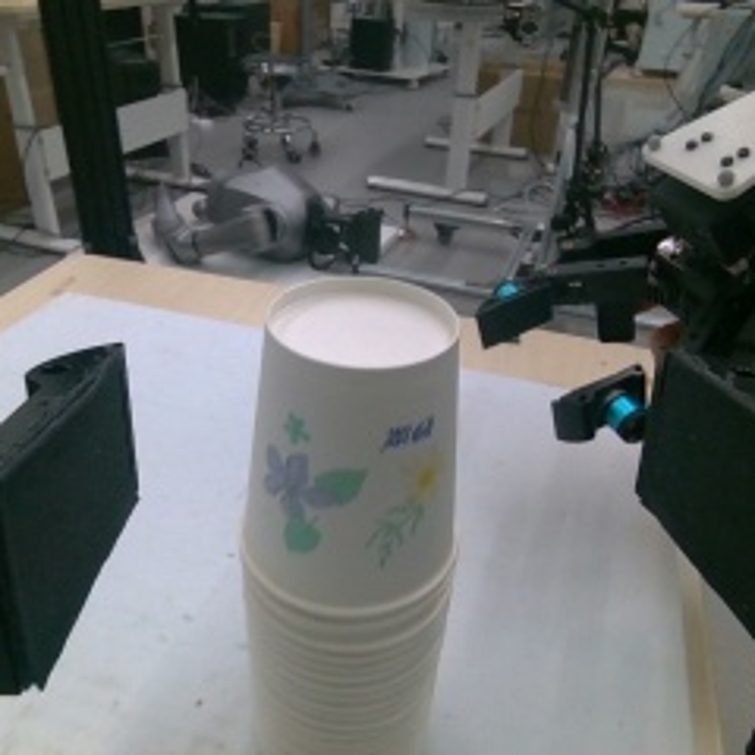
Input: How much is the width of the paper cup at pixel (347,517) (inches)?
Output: Looks like 2in.
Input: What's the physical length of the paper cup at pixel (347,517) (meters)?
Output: Roughly 0.10m.
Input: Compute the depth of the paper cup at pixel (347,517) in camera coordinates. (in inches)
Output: Estimated at 7in.
